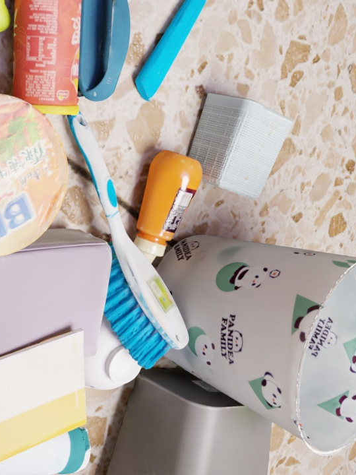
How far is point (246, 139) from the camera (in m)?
0.740
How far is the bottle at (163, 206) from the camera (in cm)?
76.1
